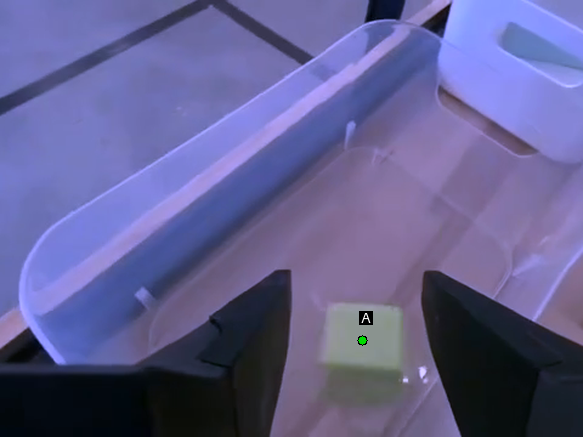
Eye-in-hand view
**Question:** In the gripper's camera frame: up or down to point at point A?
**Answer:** down

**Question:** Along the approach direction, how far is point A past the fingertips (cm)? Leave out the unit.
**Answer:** 3.7

